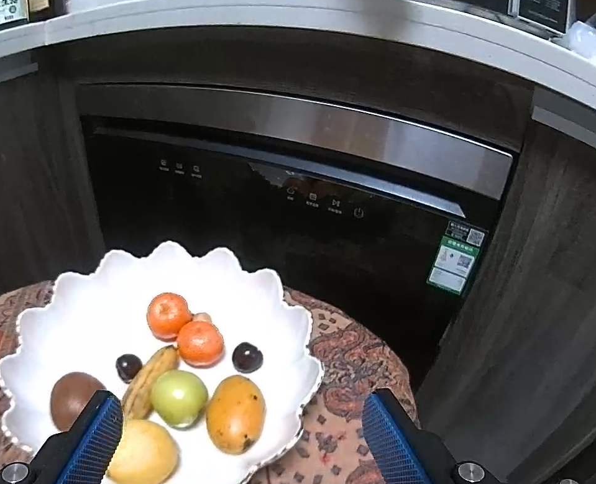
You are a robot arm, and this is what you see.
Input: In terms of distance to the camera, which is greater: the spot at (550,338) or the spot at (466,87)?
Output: The spot at (550,338), I'd say.
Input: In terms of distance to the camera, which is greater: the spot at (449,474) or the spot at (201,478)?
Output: The spot at (201,478), I'd say.
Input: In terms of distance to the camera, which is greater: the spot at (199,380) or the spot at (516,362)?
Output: The spot at (516,362), I'd say.
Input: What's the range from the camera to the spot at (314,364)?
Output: The camera is 30.1 centimeters from the spot at (314,364).
